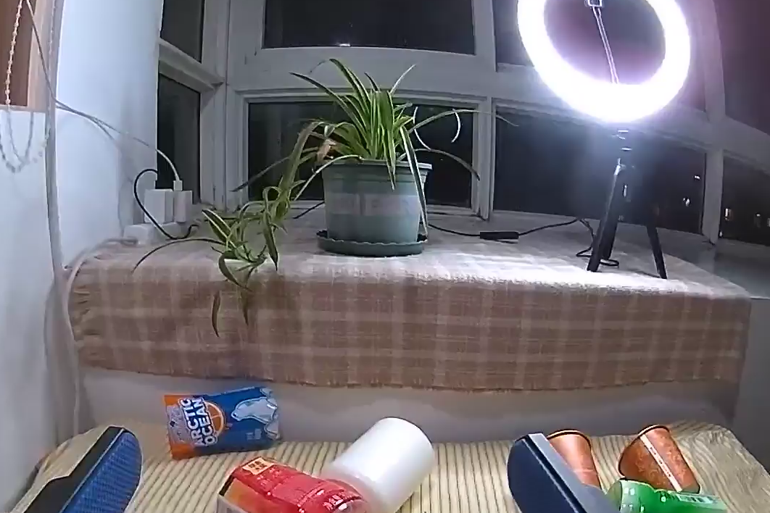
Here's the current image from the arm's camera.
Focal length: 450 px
Question: If an object sitting exactly at the photo's centre swapped places with the blue-orange packet at (235,420), which way would that object move, right or left? Format: JSON
Answer: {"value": "left"}

Question: Suppose a cable pulls the green bottle at (670,509) and the blue-orange packet at (235,420) toward the lens at the same speed. Does the blue-orange packet at (235,420) arrive first? Format: JSON
Answer: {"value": "no"}

Question: Consider two statements: the green bottle at (670,509) is to the right of the blue-orange packet at (235,420), and the green bottle at (670,509) is to the left of the blue-orange packet at (235,420). Which statement fails, the first claim or the second claim? Format: JSON
Answer: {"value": "the second claim"}

Question: Moving the blue-orange packet at (235,420) and the green bottle at (670,509) only sideways so that one eclipses the other as seen from the camera, which does the eclipsing, the blue-orange packet at (235,420) or the green bottle at (670,509)? Format: JSON
Answer: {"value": "the green bottle"}

